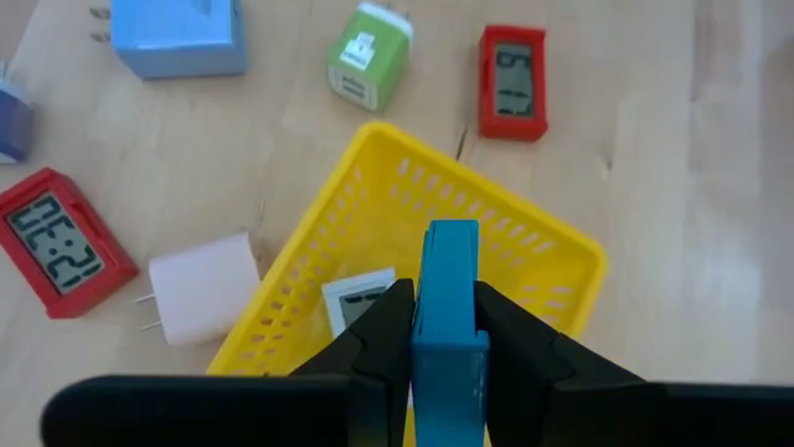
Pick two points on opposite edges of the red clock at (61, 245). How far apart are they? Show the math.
Physical span ≈ 6.4 cm
Edge pixels: (20, 184), (99, 301)
Span in pixels = √((99 - 20)² + (301 - 184)²) = 141 px
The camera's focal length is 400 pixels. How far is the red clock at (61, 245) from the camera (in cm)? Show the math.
Depth = focal length × physical span / span in pixels = 400 × 6.4 / 141 = 18.2 cm
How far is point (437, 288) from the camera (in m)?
0.095
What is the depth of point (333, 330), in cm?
18.2
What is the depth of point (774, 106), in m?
0.255
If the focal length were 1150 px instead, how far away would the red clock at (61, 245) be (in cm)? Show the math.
Depth = focal length × physical span / span in pixels = 1150 × 6.4 / 141 = 52.2 cm
